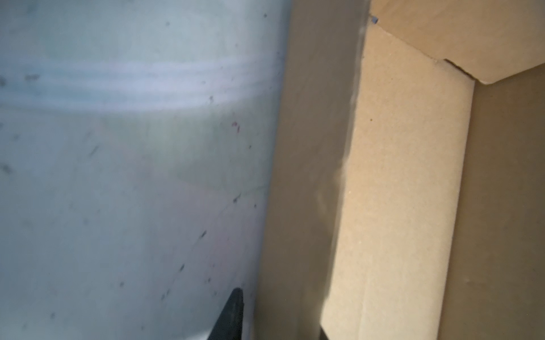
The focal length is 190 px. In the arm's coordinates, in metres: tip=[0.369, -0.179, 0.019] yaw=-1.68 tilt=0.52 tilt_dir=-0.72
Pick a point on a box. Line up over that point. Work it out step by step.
Box: at (409, 152)
Going straight down, the gripper lands at: (262, 295)
Error right in the picture ≈ 0.111 m
Error up in the picture ≈ 0.070 m
Picture right, in the arm's axes = (cos(yaw), sin(yaw)) = (cos(-1.68), sin(-1.68)) = (-0.109, -0.994)
Picture up, in the arm's axes = (-sin(yaw), cos(yaw)) = (0.994, -0.109)
Move = error right · picture right + error up · picture up = 0.111 · (-0.109, -0.994) + 0.070 · (0.994, -0.109) = (0.057, -0.118) m
Target = tip + move = (0.369, -0.179) + (0.057, -0.118) = (0.426, -0.297) m
Distance to move = √(0.057² + (-0.118)²) = 0.131 m
Lined up already (within 0.02 m)? 0.131 ≥ 0.02, so no
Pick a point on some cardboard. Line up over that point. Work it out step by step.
Cardboard: at (487, 34)
Going straight down, the gripper lands at: (262, 295)
Error right in the picture ≈ 0.129 m
Error up in the picture ≈ 0.130 m
Picture right, in the arm's axes = (cos(yaw), sin(yaw)) = (cos(-1.68), sin(-1.68)) = (-0.109, -0.994)
Picture up, in the arm's axes = (-sin(yaw), cos(yaw)) = (0.994, -0.109)
Move = error right · picture right + error up · picture up = 0.129 · (-0.109, -0.994) + 0.130 · (0.994, -0.109) = (0.115, -0.142) m
Target = tip + move = (0.369, -0.179) + (0.115, -0.142) = (0.484, -0.321) m
Distance to move = √(0.115² + (-0.142)²) = 0.183 m
Lined up already (within 0.02 m)? 0.183 ≥ 0.02, so no
